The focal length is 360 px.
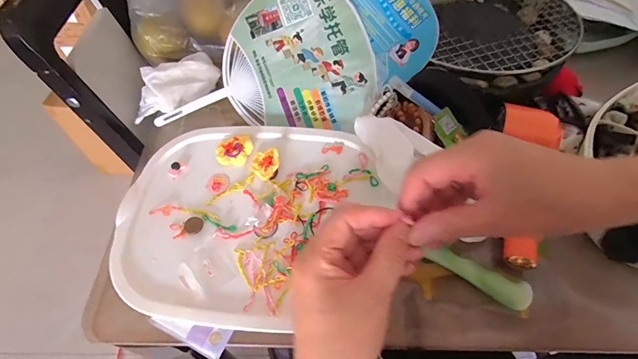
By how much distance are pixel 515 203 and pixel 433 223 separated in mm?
52

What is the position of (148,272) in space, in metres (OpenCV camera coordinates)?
(-0.181, 0.099, 0.378)

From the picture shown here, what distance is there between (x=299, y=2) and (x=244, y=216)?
0.301m

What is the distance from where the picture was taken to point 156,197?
429mm

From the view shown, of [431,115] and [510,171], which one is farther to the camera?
[431,115]

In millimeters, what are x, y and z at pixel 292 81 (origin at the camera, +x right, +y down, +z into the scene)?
(-36, -133, 484)

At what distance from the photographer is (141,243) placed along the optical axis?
0.396 meters

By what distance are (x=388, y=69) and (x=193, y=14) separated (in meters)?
0.310

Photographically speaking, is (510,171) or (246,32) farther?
(246,32)

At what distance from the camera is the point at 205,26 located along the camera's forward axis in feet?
1.792

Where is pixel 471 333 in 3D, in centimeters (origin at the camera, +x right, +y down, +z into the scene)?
(15.5, 15.7, 36.2)

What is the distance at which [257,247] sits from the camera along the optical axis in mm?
391

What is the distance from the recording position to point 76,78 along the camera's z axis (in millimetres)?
450

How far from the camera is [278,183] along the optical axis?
43.1cm

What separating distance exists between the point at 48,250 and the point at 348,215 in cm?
128.0

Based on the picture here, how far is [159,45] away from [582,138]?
59.9cm

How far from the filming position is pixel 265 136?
46.1 centimetres

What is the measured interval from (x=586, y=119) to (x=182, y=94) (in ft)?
1.787

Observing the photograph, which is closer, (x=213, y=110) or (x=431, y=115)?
(x=431, y=115)

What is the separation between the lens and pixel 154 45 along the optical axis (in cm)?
54.6

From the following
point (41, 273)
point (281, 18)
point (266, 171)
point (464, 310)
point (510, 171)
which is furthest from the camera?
point (41, 273)

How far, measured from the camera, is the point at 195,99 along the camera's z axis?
53.1 centimetres

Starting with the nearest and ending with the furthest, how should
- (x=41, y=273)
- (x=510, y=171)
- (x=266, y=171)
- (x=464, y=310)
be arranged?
(x=510, y=171) → (x=464, y=310) → (x=266, y=171) → (x=41, y=273)
